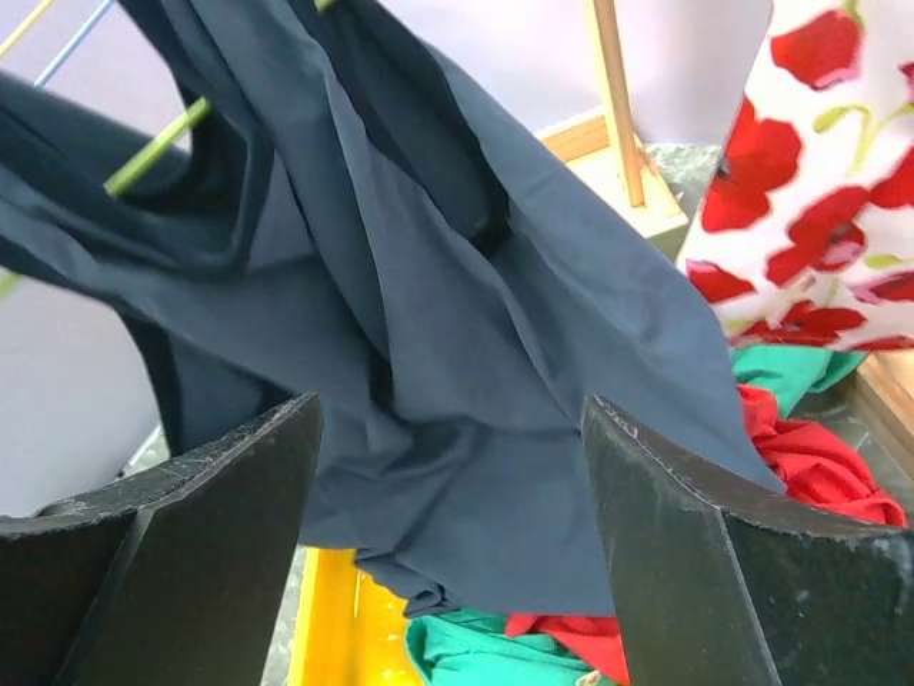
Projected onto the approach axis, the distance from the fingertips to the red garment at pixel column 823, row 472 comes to 0.07 metres.
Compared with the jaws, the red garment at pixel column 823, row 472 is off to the right.
